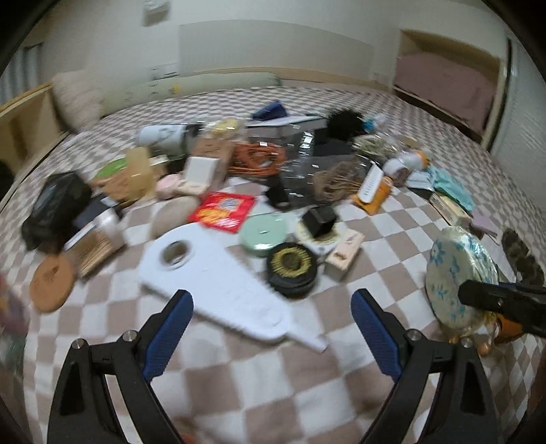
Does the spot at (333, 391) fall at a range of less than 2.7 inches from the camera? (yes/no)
No
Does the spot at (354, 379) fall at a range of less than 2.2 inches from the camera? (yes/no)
No
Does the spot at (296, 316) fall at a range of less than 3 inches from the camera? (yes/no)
No
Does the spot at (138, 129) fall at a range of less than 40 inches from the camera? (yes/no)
Yes
